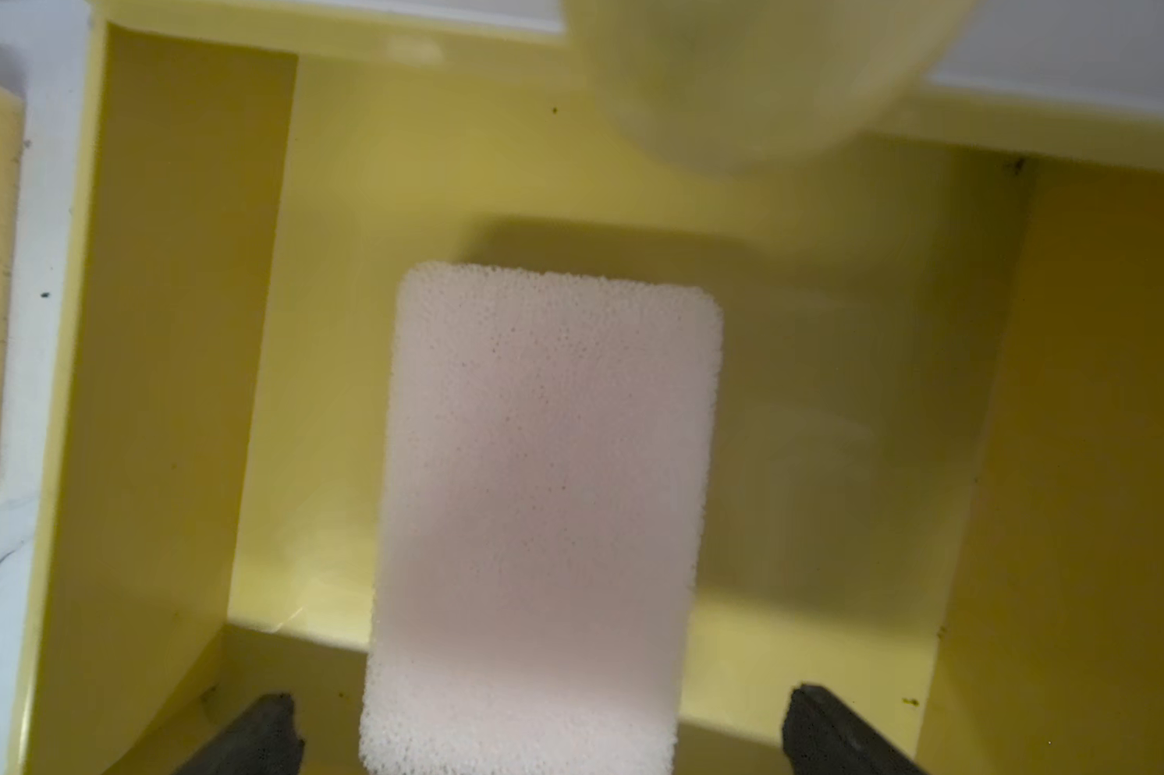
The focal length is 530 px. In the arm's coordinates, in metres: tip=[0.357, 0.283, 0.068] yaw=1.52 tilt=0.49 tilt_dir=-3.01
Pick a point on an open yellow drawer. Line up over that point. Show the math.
Open yellow drawer: at (161, 367)
Spot straight below the gripper: (548, 667)
Offset right in the picture: about -0.082 m
Offset up in the picture: about 0.060 m
Picture right, in the arm's axes = (cos(yaw), sin(yaw)) = (cos(1.52), sin(1.52)) = (0.051, 0.999)
Picture up, in the arm's axes = (-sin(yaw), cos(yaw)) = (-0.999, 0.051)
Move = offset right * picture right + offset up * picture up = -0.082 * (0.051, 0.999) + 0.060 * (-0.999, 0.051) = (-0.064, -0.079) m
New position = tip + move = (0.357, 0.283) + (-0.064, -0.079) = (0.293, 0.204) m
Distance to move = sqrt((-0.064)^2 + (-0.079)^2) = 0.102 m
Lined up before moving (within 0.02 m)? 0.102 >= 0.02, so no
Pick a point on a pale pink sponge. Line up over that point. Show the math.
Pale pink sponge: at (542, 529)
Spot straight below the gripper: (548, 667)
Offset right in the picture: about -0.001 m
Offset up in the picture: about 0.028 m
Picture right, in the arm's axes = (cos(yaw), sin(yaw)) = (cos(1.52), sin(1.52)) = (0.051, 0.999)
Picture up, in the arm's axes = (-sin(yaw), cos(yaw)) = (-0.999, 0.051)
Move = offset right * picture right + offset up * picture up = -0.001 * (0.051, 0.999) + 0.028 * (-0.999, 0.051) = (-0.028, 0.000) m
New position = tip + move = (0.357, 0.283) + (-0.028, 0.000) = (0.329, 0.283) m
Distance to move = sqrt((-0.028)^2 + 0.000^2) = 0.028 m
Lined up before moving (within 0.02 m)? 0.028 >= 0.02, so no
